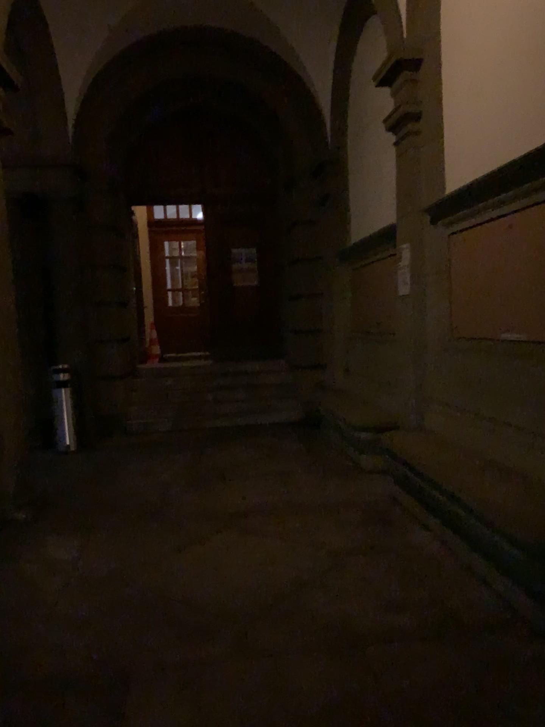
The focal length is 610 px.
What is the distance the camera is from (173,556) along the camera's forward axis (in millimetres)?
3742

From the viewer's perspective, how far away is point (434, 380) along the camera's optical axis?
483 cm

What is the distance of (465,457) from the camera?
3.87 meters

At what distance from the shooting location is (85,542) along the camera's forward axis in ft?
13.2

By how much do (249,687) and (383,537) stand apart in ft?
5.58

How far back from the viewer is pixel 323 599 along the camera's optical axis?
310 centimetres

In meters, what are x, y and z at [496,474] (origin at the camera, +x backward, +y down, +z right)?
(-3.39, 0.66, 1.26)

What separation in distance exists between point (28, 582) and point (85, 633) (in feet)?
2.54

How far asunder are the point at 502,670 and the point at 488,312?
2.26 m

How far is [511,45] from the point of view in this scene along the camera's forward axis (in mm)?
3525

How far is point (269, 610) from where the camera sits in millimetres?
3000

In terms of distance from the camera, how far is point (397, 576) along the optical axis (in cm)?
331

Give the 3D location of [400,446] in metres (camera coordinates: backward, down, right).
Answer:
(-4.23, 0.63, 0.90)

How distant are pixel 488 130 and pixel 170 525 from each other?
3392mm

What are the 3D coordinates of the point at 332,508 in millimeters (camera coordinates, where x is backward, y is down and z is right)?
(-4465, 1124, 447)

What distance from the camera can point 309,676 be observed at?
244cm

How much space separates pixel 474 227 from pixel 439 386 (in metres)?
1.28

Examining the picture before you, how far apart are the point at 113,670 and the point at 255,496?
2.33 metres
